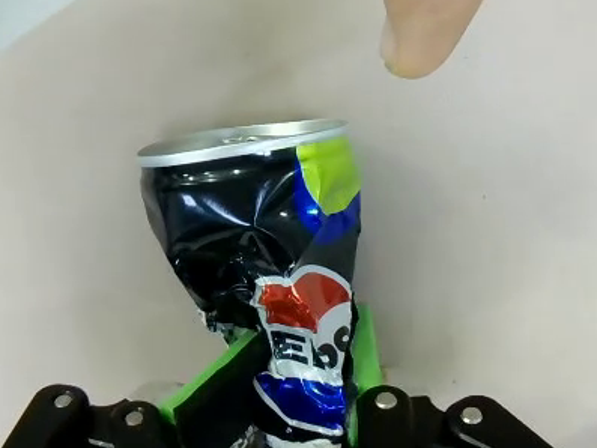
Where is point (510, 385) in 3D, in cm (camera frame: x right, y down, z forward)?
(7.3, 5.6, 17.3)

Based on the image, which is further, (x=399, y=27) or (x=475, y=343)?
(x=475, y=343)

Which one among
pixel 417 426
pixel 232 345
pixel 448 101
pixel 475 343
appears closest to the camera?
pixel 417 426

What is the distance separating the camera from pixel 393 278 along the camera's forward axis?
0.164 m

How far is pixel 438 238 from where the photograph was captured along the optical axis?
16.0 centimetres

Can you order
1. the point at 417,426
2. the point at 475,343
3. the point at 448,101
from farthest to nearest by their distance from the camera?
the point at 475,343 > the point at 448,101 > the point at 417,426

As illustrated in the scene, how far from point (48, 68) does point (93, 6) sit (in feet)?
0.078

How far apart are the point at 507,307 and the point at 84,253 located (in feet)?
0.447

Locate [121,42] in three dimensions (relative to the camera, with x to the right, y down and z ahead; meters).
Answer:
(-0.052, -0.053, 0.147)

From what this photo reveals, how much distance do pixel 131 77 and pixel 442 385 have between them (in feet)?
0.457

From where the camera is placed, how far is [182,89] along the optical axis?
0.495 feet

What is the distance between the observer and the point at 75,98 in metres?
0.152

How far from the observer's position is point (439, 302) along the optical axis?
165 mm

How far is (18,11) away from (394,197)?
1.095m

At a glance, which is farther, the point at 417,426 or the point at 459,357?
the point at 459,357

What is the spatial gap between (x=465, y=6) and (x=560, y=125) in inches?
1.78

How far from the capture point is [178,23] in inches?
5.73

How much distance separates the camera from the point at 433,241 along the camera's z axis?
16.0 cm

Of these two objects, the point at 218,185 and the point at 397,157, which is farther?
the point at 397,157

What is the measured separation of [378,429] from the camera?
0.328 ft

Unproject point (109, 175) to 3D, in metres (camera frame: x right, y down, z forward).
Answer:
(-0.057, -0.015, 0.158)

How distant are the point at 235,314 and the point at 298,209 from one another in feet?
0.100

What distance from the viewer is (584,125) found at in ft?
0.487
